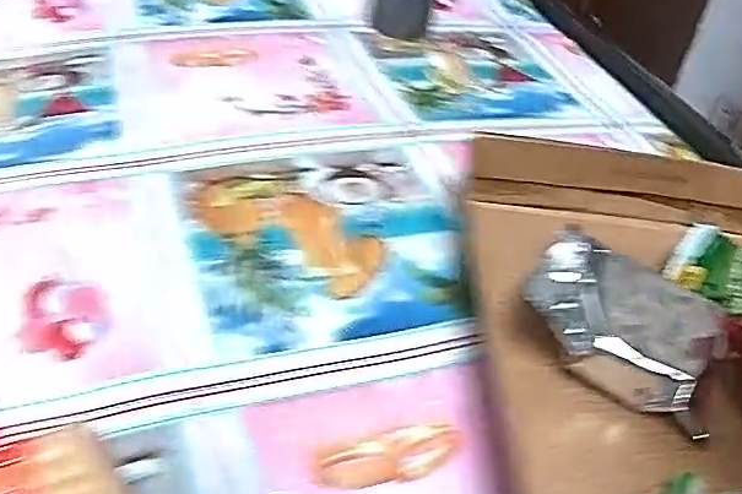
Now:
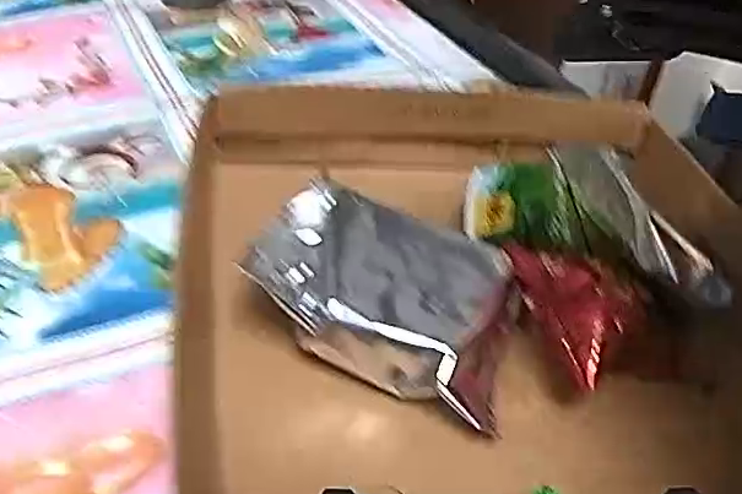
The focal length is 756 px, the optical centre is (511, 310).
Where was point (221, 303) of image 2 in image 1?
[495, 323]
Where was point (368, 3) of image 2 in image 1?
[555, 50]
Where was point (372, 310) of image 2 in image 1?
[626, 343]
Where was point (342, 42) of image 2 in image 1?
[540, 87]
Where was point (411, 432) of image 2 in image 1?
[644, 437]
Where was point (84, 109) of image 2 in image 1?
[327, 129]
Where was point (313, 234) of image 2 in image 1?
[576, 277]
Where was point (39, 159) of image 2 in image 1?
[296, 173]
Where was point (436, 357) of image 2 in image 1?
[675, 383]
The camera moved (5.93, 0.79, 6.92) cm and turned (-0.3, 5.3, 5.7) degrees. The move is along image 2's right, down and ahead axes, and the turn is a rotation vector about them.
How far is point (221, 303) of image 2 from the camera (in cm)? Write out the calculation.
Same point in image 1: (495, 323)
Lens distortion: too large to triangulate
Estimated depth ≈ 23.6 cm
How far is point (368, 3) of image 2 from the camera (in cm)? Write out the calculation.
Same point in image 1: (555, 50)
Lens distortion: too large to triangulate
Estimated depth ≈ 47.7 cm
